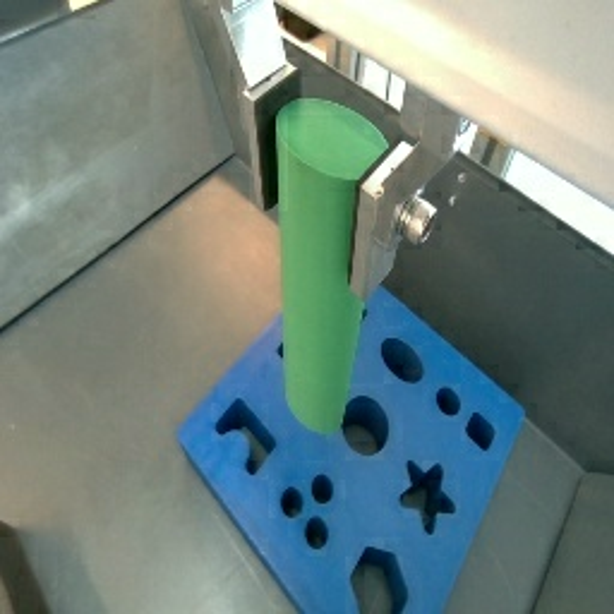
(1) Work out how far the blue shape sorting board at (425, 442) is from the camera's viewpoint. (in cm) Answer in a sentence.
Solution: The range from the camera to the blue shape sorting board at (425, 442) is 33.2 cm.
